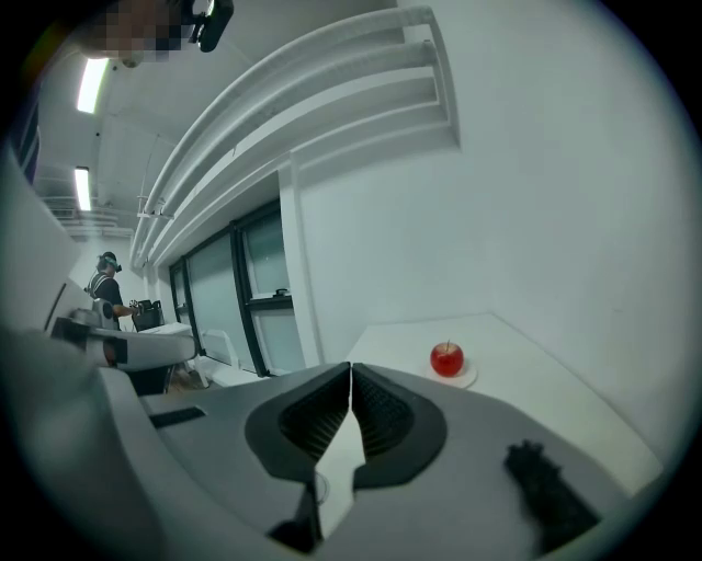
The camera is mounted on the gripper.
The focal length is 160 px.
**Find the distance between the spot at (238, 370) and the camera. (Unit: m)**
The spot at (238, 370) sits about 1.634 m away.

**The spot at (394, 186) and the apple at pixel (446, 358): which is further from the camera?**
Probably the spot at (394, 186).

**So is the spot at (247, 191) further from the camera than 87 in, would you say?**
No.

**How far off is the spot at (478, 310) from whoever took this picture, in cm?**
It's roughly 67.5 cm from the lens.

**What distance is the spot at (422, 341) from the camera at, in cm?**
The spot at (422, 341) sits about 55.6 cm away.

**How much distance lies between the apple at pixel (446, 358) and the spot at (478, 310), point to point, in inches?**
Around 20.4 in.

